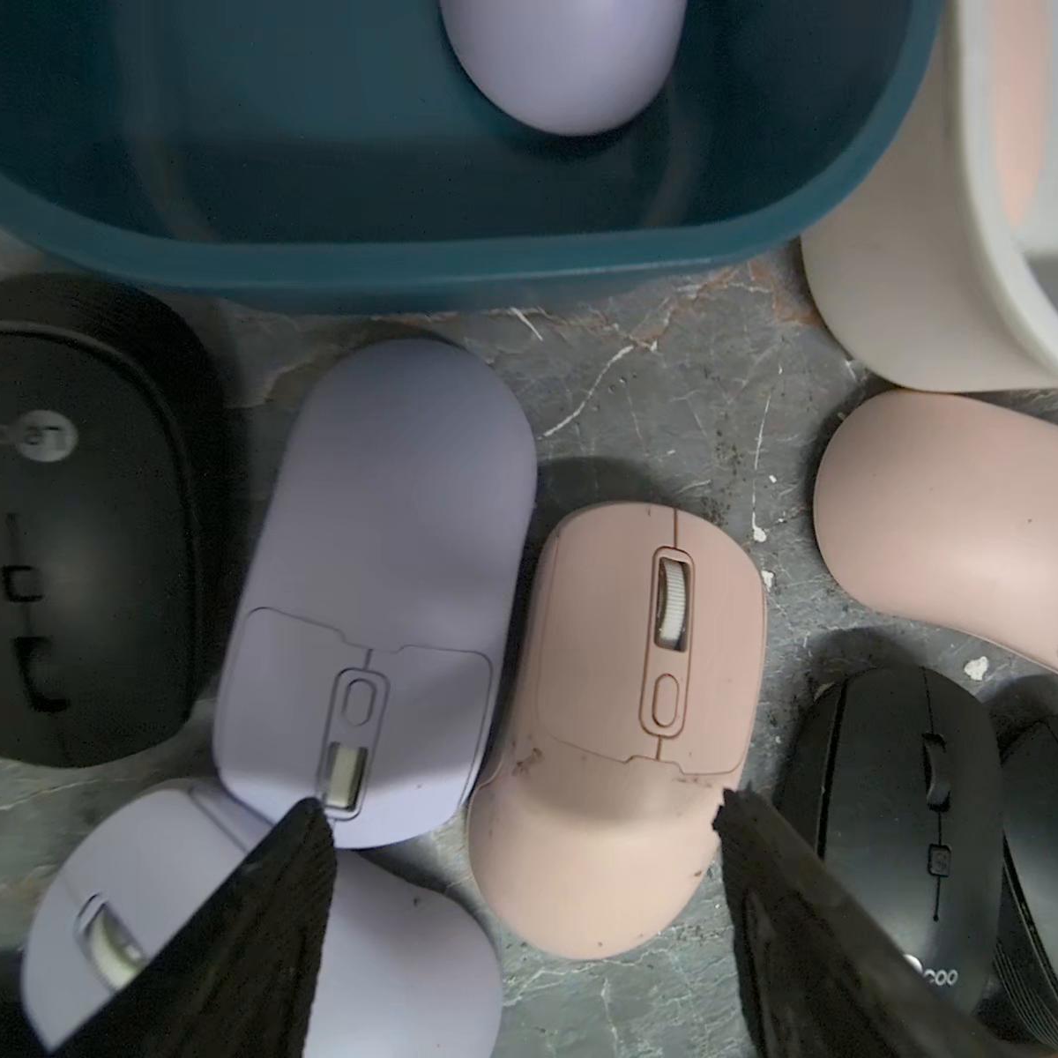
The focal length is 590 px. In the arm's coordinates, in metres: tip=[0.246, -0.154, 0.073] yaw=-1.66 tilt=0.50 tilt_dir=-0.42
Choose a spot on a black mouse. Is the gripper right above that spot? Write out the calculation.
Black mouse: at (51, 402)
Where the gripper would land: (501, 749)
Offset right in the picture ≈ -0.084 m
Offset up in the picture ≈ 0.069 m
Picture right, in the arm's axes = (cos(yaw), sin(yaw)) = (cos(-1.66), sin(-1.66)) = (-0.089, -0.996)
Picture up, in the arm's axes = (-sin(yaw), cos(yaw)) = (0.996, -0.089)
Move = offset right × picture right + offset up × picture up = -0.084 × (-0.089, -0.996) + 0.069 × (0.996, -0.089) = (0.076, 0.078) m
Target = tip + move = (0.246, -0.154) + (0.076, 0.078) = (0.322, -0.076) m
Length of the move = √(0.076² + 0.078²) = 0.109 m
Lined up (within 0.02 m)? 0.109 ≥ 0.02, so no
